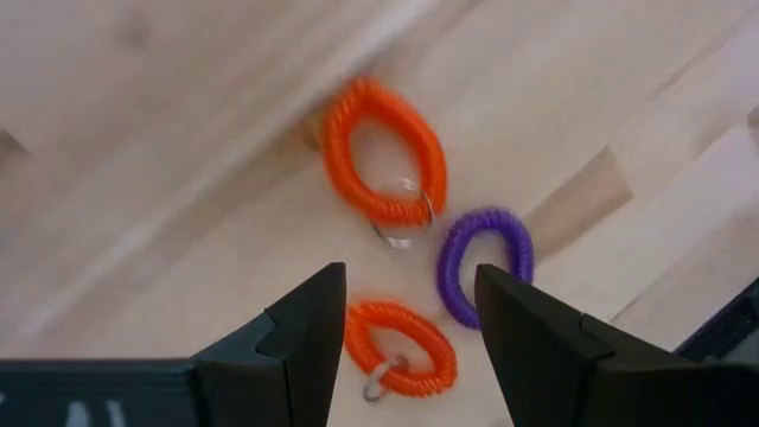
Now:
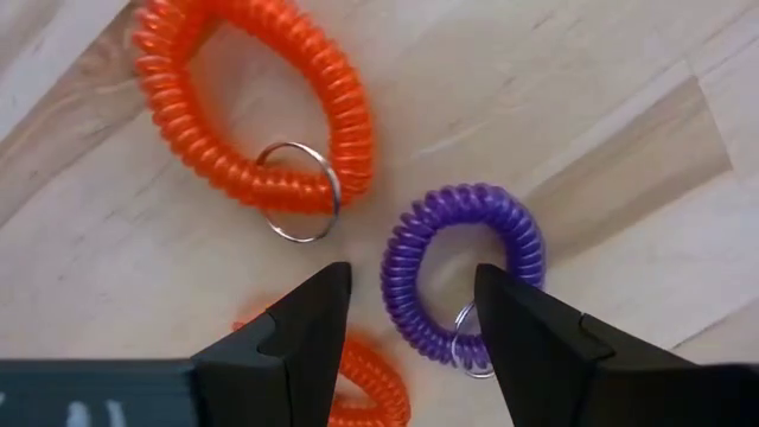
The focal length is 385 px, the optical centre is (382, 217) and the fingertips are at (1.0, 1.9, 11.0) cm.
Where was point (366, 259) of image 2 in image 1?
[429, 258]
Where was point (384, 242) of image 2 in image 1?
[438, 247]
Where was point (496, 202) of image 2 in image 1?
[505, 220]
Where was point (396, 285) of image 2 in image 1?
[445, 276]
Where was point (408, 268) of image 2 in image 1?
[453, 264]
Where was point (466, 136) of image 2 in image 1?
[491, 181]
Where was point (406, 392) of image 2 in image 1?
[455, 355]
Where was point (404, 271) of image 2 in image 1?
[450, 266]
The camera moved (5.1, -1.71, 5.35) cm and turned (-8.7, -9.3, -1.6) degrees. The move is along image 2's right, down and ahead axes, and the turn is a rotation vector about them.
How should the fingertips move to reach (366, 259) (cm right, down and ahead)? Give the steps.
Match in image 1: (429, 258)
Lens distortion: small
With the camera's turn undone = (429, 258) rotated by (8.7, 9.3, 1.6) degrees = (494, 202)
Shift in x = 494 - 366 = 128 px
Pixels from centre = 494 - 382 = 112 px
Depth = (focal length * move right - pixels from centre * move ahead) / shift = (385 * 5.1 - 112 * 5.35) / 128 = (1963.5 - 599.2) / 128 = 1364.3 / 128 = 10.7 cm
Right of the camera = (x - centre x) * depth / focal length = (366 - 382) * 10.7 / 385 = -0.4 cm
Down from the camera = (y - centre y) * depth / focal length = (259 - 217) * 10.7 / 385 = 1.2 cm
From the fingertips = (right, down, depth) - fingertips = (-0.4, 1.2, 10.7) - (1.0, 1.9, 11.0) = (-1.4, -0.7, -0.3) cm
Would closing now pinch that exact spot? yes
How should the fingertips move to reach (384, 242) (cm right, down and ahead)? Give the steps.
Match in image 1: (438, 247)
Lens distortion: small
With the camera's turn undone = (438, 247) rotated by (8.7, 9.3, 1.6) degrees = (504, 191)
Shift in x = 504 - 384 = 120 px
Pixels from centre = 504 - 382 = 122 px
Depth = (focal length * move right - pixels from centre * move ahead) / shift = (385 * 5.1 - 122 * 5.35) / 120 = (1963.5 - 652.7) / 120 = 1310.8 / 120 = 10.9 cm
Right of the camera = (x - centre x) * depth / focal length = (384 - 382) * 10.9 / 385 = 0.1 cm
Down from the camera = (y - centre y) * depth / focal length = (242 - 217) * 10.9 / 385 = 0.7 cm
From the fingertips = (right, down, depth) - fingertips = (0.1, 0.7, 10.9) - (1.0, 1.9, 11.0) = (-0.9, -1.2, -0.1) cm
Would closing now pinch that exact spot? maybe
